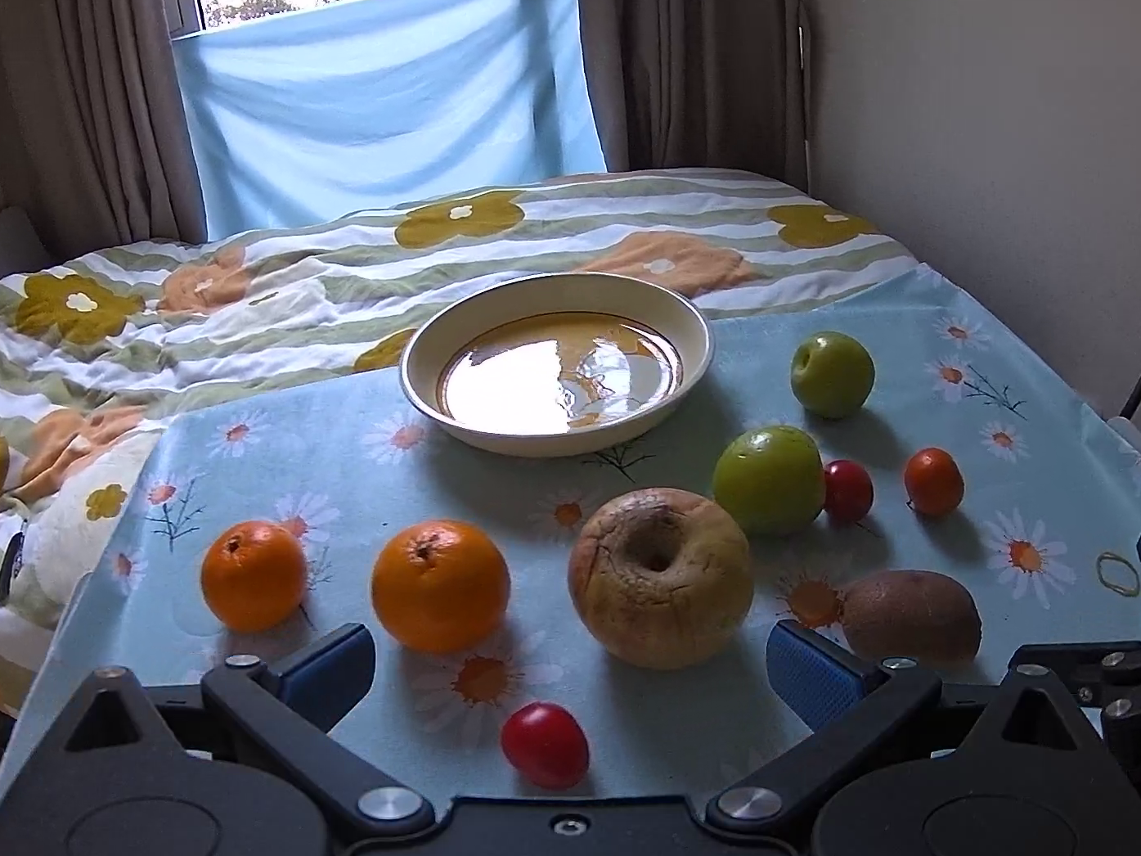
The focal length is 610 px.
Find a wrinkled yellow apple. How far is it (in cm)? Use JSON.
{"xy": [660, 578], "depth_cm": 21.5}
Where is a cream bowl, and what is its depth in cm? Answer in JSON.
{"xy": [556, 365], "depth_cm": 40.4}
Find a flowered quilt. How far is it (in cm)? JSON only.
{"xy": [253, 308], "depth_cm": 96.3}
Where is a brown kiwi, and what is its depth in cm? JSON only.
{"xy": [912, 616], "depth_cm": 21.4}
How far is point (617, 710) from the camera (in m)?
0.24
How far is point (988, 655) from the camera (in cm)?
22.6
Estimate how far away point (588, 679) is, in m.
0.25
